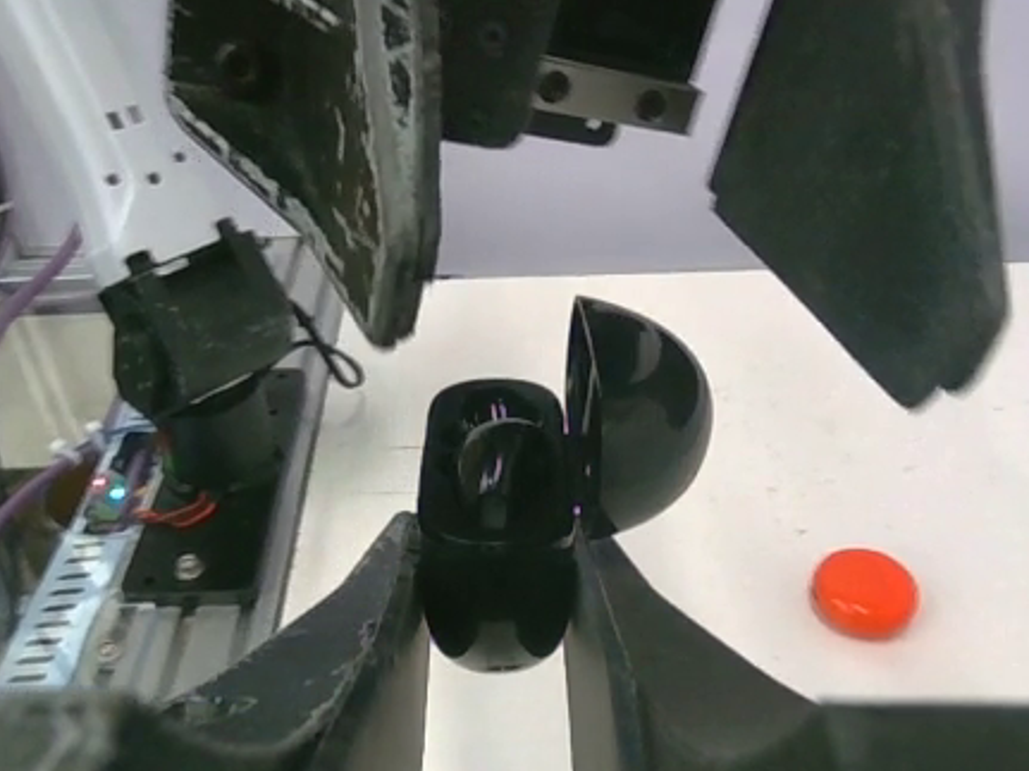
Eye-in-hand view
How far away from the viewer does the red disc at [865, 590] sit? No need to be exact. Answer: 44 centimetres
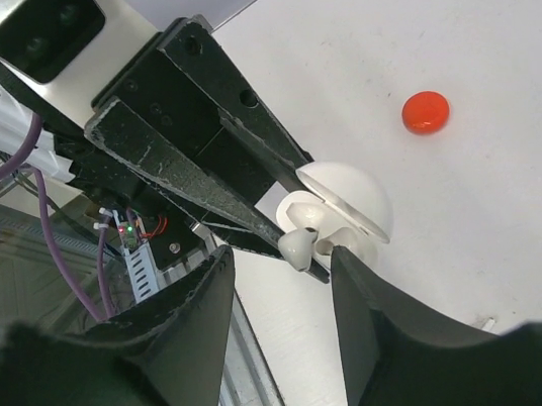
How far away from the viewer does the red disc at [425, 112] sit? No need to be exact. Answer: 42 centimetres
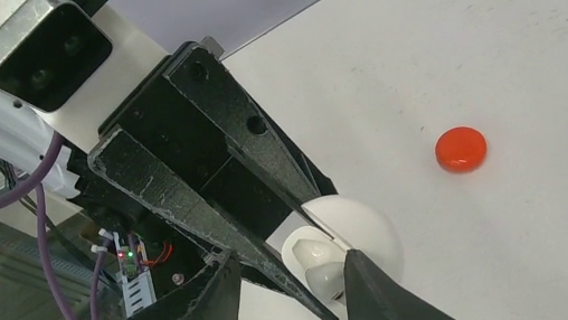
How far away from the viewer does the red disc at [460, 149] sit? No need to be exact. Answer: 43 centimetres
